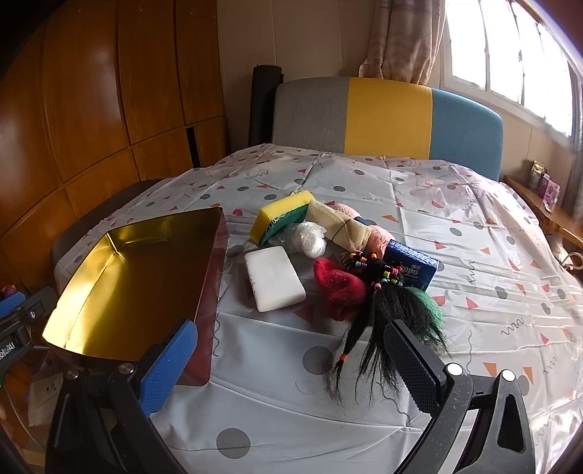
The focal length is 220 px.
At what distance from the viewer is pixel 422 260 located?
241 millimetres

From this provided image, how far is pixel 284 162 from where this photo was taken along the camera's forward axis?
25.74 inches

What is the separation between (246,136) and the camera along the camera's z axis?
4.455ft

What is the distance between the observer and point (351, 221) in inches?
12.21

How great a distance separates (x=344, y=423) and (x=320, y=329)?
0.352 feet

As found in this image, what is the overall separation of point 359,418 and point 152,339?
0.244 metres

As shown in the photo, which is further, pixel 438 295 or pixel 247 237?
pixel 247 237

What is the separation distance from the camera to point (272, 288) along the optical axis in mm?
257

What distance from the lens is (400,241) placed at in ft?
1.155

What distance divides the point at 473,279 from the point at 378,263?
7.85 inches

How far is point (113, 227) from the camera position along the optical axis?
0.467m

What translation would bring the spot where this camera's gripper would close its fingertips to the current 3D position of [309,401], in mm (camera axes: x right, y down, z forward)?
(17, 96, 42)

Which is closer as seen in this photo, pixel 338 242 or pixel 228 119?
pixel 338 242

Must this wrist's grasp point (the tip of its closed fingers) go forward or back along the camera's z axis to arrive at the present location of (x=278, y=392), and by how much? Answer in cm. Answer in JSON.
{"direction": "forward", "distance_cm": 5.1}

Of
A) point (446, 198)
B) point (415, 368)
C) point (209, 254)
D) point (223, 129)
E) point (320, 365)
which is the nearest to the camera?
point (415, 368)

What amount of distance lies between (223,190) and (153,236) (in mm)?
232

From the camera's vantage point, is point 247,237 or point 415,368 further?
point 247,237

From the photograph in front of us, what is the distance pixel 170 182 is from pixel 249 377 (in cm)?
72.1

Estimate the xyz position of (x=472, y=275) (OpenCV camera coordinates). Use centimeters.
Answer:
(30.2, 3.4, 27.8)

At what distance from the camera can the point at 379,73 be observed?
2.471ft

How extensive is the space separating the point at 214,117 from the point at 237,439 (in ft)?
5.130

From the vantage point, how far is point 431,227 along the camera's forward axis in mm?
385

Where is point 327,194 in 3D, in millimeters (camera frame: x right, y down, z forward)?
(85, -140, 499)

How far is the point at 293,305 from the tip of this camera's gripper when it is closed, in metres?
0.133

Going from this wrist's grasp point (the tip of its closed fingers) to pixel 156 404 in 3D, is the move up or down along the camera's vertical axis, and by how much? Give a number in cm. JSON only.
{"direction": "down", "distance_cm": 1.8}

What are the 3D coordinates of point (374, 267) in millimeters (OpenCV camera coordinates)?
(96, 14, 242)

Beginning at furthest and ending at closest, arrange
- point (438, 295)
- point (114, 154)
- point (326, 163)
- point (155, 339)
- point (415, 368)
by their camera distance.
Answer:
point (114, 154) → point (326, 163) → point (438, 295) → point (155, 339) → point (415, 368)
